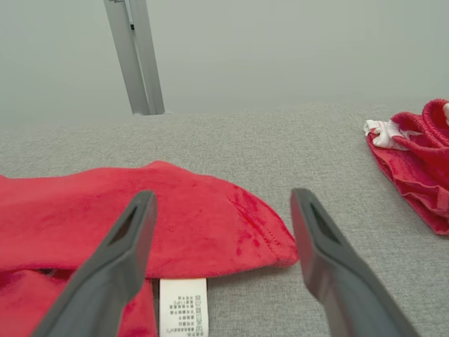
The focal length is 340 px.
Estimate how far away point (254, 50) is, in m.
0.671
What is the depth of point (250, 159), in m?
0.315
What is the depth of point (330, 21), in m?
0.636
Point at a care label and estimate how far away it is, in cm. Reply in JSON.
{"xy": [181, 292], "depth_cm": 18.7}
